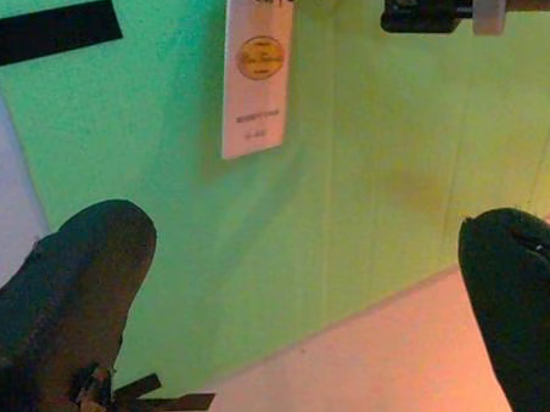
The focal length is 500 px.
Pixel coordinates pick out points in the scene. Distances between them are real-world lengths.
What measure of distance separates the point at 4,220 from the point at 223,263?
13.0cm

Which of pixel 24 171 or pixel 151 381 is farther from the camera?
pixel 151 381

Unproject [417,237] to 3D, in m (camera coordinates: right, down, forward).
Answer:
(0.118, 0.026, 0.416)

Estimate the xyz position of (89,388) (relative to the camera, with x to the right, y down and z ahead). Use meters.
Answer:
(-0.027, 0.026, 0.072)

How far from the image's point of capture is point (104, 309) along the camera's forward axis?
7.6cm

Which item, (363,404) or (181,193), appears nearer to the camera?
(181,193)

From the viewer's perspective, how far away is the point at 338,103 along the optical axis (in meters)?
0.298

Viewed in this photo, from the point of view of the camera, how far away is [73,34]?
8.14 inches

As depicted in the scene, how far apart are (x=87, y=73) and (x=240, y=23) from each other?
0.237ft

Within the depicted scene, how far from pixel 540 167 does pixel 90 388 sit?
1.584 feet

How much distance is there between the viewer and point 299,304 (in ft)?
1.248

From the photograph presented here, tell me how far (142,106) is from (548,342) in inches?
8.11

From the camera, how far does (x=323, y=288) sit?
15.15 inches

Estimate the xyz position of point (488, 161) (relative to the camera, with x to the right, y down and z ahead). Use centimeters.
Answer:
(17.6, -3.7, 41.3)

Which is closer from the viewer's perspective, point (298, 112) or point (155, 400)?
point (298, 112)

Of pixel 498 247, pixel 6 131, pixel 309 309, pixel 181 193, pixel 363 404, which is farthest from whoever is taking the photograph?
pixel 363 404

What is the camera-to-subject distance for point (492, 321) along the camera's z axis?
87 mm

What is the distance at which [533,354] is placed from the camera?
0.076 meters

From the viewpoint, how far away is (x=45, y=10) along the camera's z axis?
19.8cm

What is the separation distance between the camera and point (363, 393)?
510 mm

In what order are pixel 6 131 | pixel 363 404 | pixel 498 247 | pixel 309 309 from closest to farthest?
pixel 498 247
pixel 6 131
pixel 309 309
pixel 363 404

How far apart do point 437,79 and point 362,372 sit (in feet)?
0.955

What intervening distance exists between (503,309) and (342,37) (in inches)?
8.62
